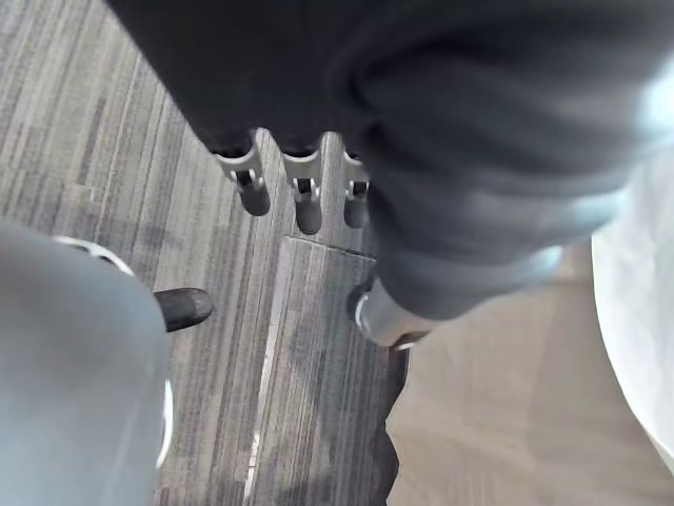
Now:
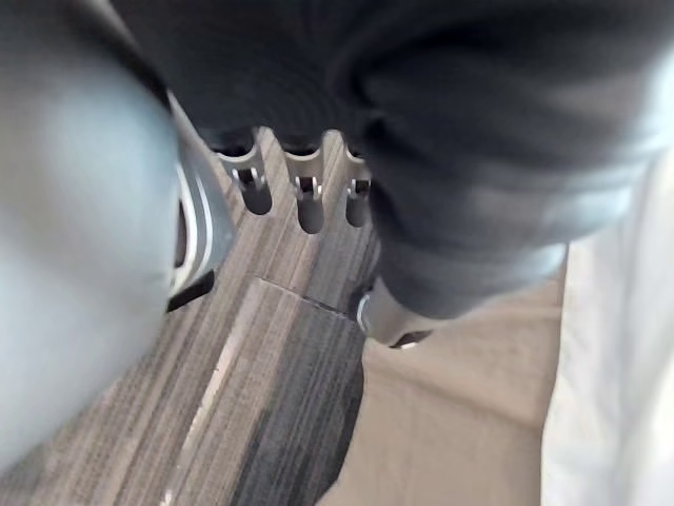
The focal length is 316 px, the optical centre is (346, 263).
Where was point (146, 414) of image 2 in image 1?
[222, 372]
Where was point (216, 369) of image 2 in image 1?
[270, 324]
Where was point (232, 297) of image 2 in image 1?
[268, 258]
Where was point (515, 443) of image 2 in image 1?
[562, 302]
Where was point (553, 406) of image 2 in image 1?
[591, 263]
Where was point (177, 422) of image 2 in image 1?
[249, 374]
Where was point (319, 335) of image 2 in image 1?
[352, 279]
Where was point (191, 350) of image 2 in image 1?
[244, 311]
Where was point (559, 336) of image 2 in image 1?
hidden
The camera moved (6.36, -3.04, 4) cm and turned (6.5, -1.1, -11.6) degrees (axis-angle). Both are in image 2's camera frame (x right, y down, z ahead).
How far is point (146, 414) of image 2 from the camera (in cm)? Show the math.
In image 1: (222, 372)
Lens distortion: small
With the camera's turn undone = (222, 372) rotated by (-6.5, 1.1, 11.6) degrees = (200, 384)
Shift in x = 200 − 146 = 54 px
Pixels from centre = 200 − 346 = -146 px
Depth = (focal length × move right − pixels from centre × move ahead) ÷ shift = (316 × 6.36 − (-146) × 4) ÷ 54 = (2009.76 − (-584)) ÷ 54 = 2593.76 ÷ 54 = 48.0 cm
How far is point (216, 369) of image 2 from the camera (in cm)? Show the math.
In image 1: (270, 324)
Lens distortion: small
With the camera's turn undone = (270, 324) rotated by (-6.5, 1.1, 11.6) degrees = (260, 345)
Shift in x = 260 − 216 = 44 px
Pixels from centre = 260 − 346 = -86 px
Depth = (focal length × move right − pixels from centre × move ahead) ÷ shift = (316 × 6.36 − (-86) × 4) ÷ 44 = (2009.76 − (-344)) ÷ 44 = 2353.76 ÷ 44 = 53.5 cm
